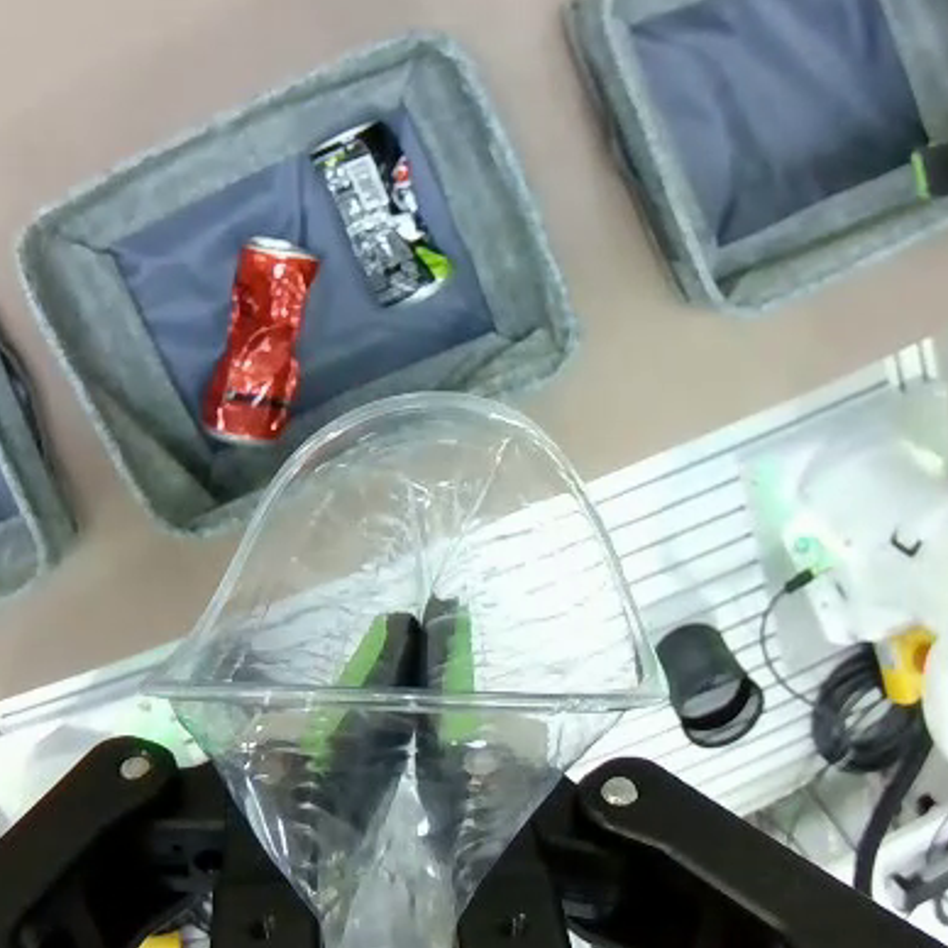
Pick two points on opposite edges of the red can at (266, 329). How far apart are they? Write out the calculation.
Actual size ≈ 12.5 cm
Edges: (239, 441), (287, 244)
Apparent size = √((287 − 239)² + (441 − 244)²) = 203 px
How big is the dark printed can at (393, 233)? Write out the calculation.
Actual size ≈ 10.8 cm
Edges: (348, 133), (422, 298)
Apparent size = √((422 − 348)² + (298 − 133)²) = 181 px
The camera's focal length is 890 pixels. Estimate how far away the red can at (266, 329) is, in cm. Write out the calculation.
Distance from the camera = focal length × actual size / apparent size = 890 × 12.5 / 203 = 54.8 cm
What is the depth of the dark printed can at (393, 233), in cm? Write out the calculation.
Distance from the camera = focal length × actual size / apparent size = 890 × 10.8 / 181 = 53.1 cm
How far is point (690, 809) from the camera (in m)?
0.097
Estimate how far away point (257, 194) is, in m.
0.552
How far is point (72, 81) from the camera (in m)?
0.535
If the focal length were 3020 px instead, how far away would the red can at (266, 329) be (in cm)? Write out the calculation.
Distance from the camera = focal length × actual size / apparent size = 3020 × 12.5 / 203 = 186.0 cm
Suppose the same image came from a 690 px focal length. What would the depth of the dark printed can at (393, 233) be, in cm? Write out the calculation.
Distance from the camera = focal length × actual size / apparent size = 690 × 10.8 / 181 = 41.2 cm
